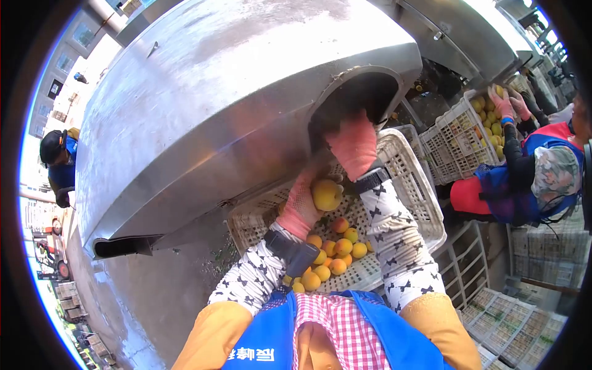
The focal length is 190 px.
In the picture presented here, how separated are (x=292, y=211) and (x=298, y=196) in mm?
28

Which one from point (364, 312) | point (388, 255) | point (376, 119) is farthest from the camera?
point (376, 119)

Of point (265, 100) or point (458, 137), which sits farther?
point (458, 137)

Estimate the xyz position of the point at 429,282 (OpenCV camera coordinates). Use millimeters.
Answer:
(180, 142, 217)

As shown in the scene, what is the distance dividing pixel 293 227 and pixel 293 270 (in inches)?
3.10

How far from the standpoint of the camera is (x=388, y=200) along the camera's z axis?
0.295 metres

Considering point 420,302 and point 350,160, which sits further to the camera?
point 350,160

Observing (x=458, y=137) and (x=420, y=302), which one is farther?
(x=458, y=137)

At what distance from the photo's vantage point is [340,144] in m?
0.305

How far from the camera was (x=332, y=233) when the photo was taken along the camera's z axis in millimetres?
699

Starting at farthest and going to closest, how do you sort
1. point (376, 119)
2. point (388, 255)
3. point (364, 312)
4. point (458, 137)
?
point (458, 137), point (376, 119), point (388, 255), point (364, 312)

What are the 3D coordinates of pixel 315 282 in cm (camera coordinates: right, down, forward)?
(2.1, 30.2, 55.6)

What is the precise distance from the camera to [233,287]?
0.283 meters

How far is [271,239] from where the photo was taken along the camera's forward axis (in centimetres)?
32.4

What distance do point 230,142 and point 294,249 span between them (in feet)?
0.692

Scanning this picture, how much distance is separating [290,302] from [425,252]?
239 millimetres

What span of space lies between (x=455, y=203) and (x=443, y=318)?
77.5 centimetres

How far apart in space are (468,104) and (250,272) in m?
0.898

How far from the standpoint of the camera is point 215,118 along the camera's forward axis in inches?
7.37

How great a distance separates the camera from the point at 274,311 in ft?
0.766

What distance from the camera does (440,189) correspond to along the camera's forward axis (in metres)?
1.184

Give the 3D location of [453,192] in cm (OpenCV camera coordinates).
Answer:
(69.5, 1.9, 72.0)

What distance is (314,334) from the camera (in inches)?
7.17
